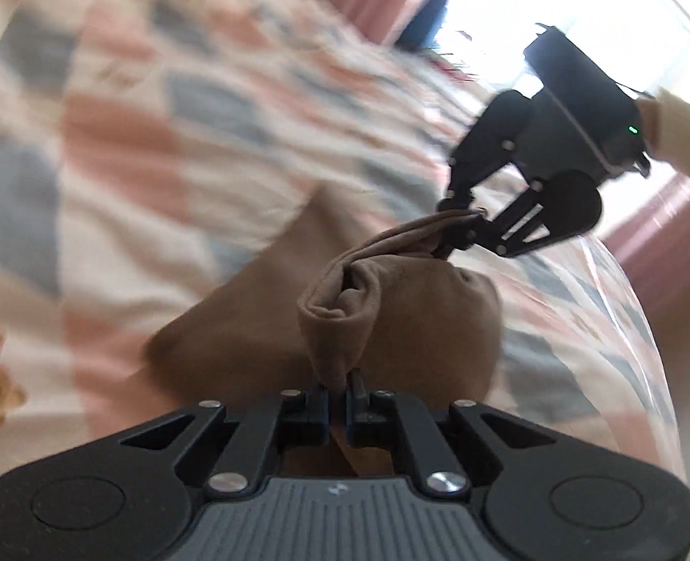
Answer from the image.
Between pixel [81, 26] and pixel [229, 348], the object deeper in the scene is pixel [81, 26].
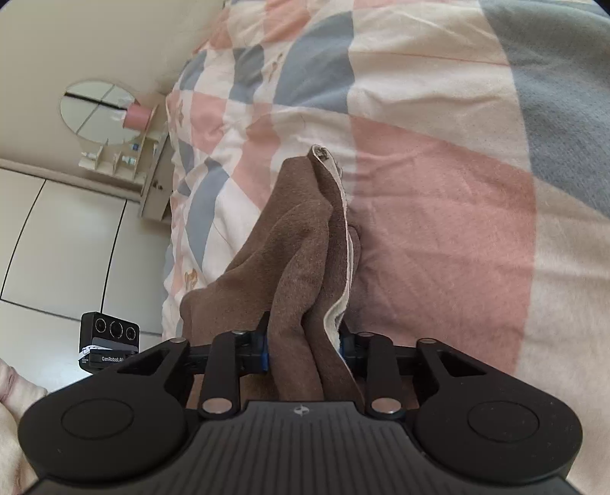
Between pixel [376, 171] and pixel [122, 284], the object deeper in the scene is pixel [122, 284].
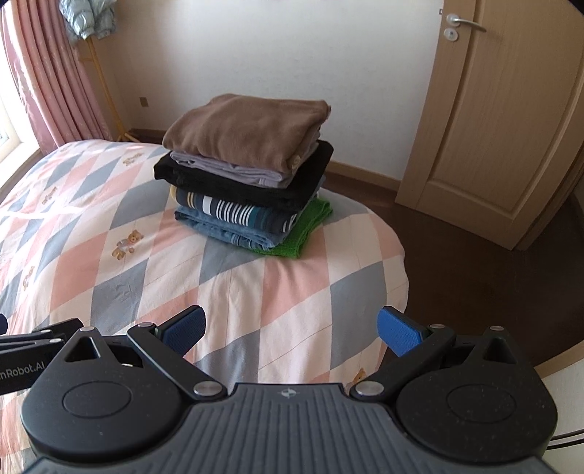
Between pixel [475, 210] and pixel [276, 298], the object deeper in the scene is pixel [475, 210].
